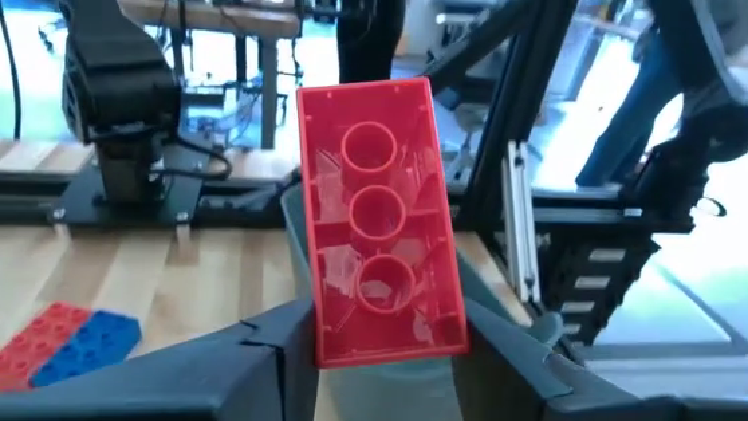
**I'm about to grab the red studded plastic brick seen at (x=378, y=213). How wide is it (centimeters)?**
3.1 cm

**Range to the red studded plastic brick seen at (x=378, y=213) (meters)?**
0.100 m

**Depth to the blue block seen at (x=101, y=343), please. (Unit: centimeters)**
28.0 cm

